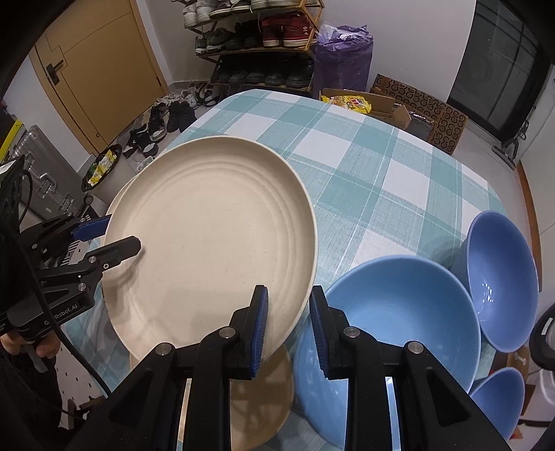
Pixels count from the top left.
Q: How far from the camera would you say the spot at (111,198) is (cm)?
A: 69.4 centimeters or so.
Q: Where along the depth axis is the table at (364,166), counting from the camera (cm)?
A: About 30.5 centimeters.
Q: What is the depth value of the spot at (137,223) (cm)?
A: It's about 16.9 centimeters away.
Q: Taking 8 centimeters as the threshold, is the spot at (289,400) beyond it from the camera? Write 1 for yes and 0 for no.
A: 1
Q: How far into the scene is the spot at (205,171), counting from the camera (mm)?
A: Roughly 178 millimeters.
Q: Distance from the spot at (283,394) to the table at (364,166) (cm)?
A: I get 32.2 centimeters.
